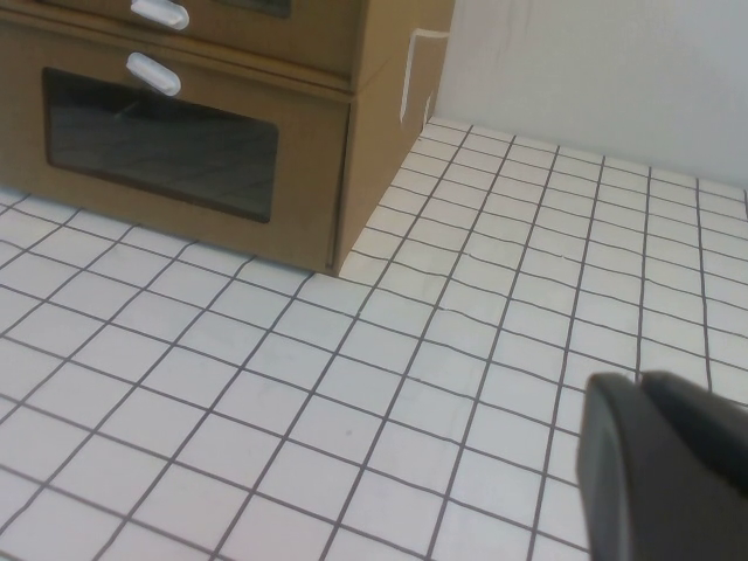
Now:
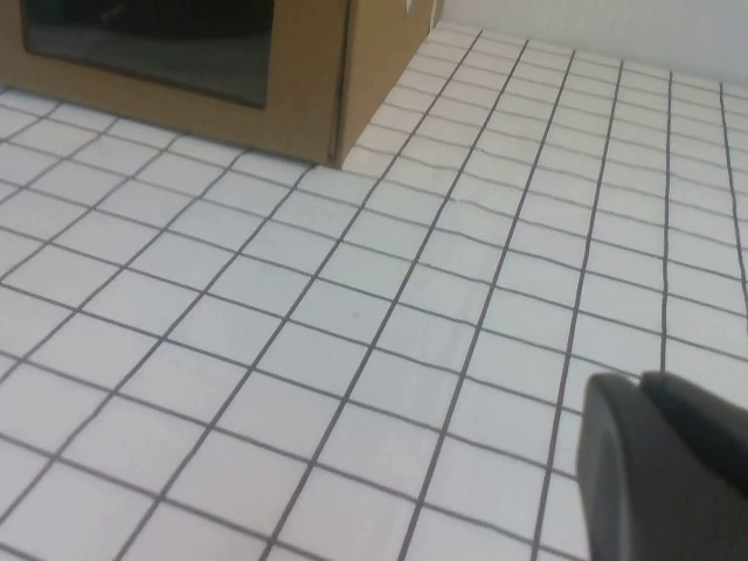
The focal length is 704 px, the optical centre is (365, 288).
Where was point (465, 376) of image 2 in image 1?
[449, 499]
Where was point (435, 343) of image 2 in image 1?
[422, 462]
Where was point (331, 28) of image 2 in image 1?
[330, 160]
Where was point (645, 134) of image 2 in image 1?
[623, 236]
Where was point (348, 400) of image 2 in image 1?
[341, 525]
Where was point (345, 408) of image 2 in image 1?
[338, 533]
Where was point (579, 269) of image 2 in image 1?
[556, 383]
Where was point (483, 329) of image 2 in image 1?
[466, 447]
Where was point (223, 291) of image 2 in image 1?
[227, 409]
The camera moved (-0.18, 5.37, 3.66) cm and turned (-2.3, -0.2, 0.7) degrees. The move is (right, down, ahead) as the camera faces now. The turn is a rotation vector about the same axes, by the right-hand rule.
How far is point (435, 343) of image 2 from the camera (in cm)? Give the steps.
Same point in image 1: (422, 462)
Lens distortion: small
Corrected for the turn = (422, 462) rotated by (2.3, 0.2, -0.7) degrees = (426, 432)
Parallax in y = 432 − 343 = 89 px
Pixels from centre = 432 − 288 = 144 px
Depth = (focal length × move down − pixels from centre × move ahead) / parallax = (704 × 5.37 − 144 × 3.66) / 89 = (3780.48 − 527.04) / 89 = 3253.44 / 89 = 36.6 cm
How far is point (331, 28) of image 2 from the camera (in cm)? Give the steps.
Same point in image 1: (330, 160)
Lens distortion: small
Corrected for the turn = (330, 160) rotated by (2.3, 0.2, -0.7) degrees = (330, 131)
Parallax in y = 131 − 28 = 103 px
Pixels from centre = 131 − 288 = -157 px
Depth = (focal length × move down − pixels from centre × move ahead) / parallax = (704 × 5.37 − (-157) × 3.66) / 103 = (3780.48 − (-574.62)) / 103 = 4355.1 / 103 = 42.3 cm
